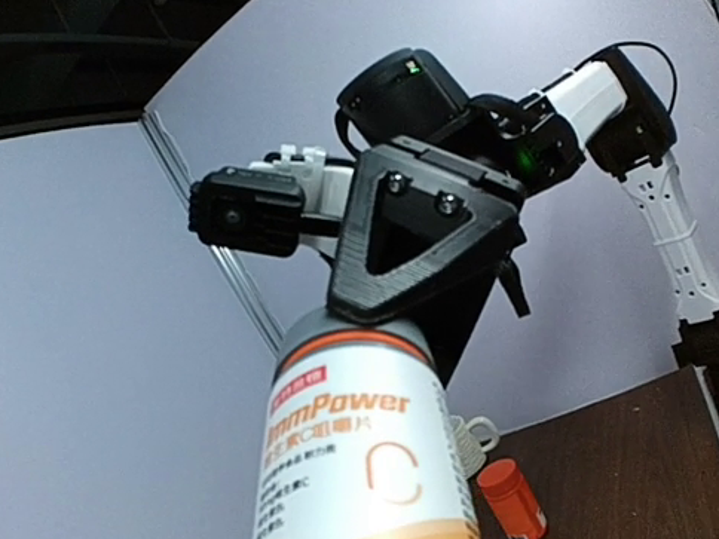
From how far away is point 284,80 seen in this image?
0.90m

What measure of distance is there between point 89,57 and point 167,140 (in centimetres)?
223.7

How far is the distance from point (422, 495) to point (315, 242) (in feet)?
0.54

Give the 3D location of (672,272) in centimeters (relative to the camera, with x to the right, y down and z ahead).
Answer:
(35.5, -0.4, 49.3)

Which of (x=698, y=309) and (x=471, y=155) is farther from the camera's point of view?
(x=698, y=309)

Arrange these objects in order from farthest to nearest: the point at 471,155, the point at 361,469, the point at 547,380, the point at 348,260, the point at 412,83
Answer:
the point at 547,380 > the point at 471,155 > the point at 412,83 > the point at 348,260 > the point at 361,469

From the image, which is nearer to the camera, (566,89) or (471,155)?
(471,155)

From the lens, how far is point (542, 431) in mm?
772

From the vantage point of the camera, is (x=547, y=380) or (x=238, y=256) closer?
(x=547, y=380)

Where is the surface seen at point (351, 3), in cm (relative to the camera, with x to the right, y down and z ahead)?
(-1.3, -47.0, 80.2)

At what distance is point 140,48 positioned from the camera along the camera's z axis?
2.70 metres

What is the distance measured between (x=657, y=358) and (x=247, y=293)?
2.693 feet

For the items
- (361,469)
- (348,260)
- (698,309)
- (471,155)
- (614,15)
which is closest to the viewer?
(361,469)

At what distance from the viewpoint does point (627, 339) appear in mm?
754

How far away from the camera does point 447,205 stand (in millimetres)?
178

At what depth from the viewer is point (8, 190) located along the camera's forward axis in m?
0.73

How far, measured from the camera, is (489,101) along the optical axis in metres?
0.29

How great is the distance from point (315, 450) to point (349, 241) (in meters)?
0.07

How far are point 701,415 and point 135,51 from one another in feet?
10.68

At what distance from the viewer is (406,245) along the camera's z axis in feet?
0.64

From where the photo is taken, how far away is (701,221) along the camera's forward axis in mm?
664

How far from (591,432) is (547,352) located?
0.18 metres

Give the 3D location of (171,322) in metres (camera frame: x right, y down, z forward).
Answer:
(-0.352, 0.096, 0.888)
